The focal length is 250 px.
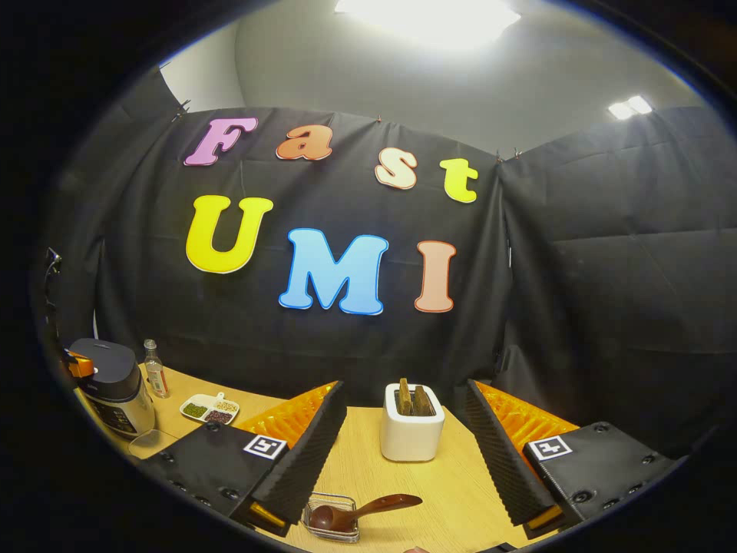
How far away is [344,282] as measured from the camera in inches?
34.68

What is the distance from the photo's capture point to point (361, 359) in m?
0.858

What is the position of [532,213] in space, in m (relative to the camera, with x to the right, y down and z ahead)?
(0.719, -0.333, 0.900)

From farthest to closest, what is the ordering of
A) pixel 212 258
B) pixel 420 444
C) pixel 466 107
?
pixel 466 107, pixel 212 258, pixel 420 444

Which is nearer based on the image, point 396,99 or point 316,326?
point 316,326

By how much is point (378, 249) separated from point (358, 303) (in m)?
0.238

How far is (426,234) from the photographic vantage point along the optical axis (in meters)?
0.982

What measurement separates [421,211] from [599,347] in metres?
0.903

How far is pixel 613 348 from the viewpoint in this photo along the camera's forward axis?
432mm

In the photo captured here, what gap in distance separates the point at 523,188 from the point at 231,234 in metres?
1.317

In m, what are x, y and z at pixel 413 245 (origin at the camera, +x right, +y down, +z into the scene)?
(0.176, -0.140, 0.964)

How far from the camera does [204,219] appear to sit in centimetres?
77.2

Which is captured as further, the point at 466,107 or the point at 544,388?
the point at 466,107

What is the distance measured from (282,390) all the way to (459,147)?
5.038 feet

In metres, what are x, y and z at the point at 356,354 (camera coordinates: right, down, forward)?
(-0.050, 0.317, 0.856)

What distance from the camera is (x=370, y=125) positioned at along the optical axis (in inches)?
40.28

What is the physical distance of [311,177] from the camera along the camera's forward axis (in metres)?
0.915

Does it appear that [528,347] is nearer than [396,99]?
Yes

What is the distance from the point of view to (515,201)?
1.019 m

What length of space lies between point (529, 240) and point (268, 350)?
1.165 m

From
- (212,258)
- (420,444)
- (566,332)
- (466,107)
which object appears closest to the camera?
(420,444)

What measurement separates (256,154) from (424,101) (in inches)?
50.21

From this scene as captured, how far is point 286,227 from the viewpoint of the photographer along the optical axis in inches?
34.24
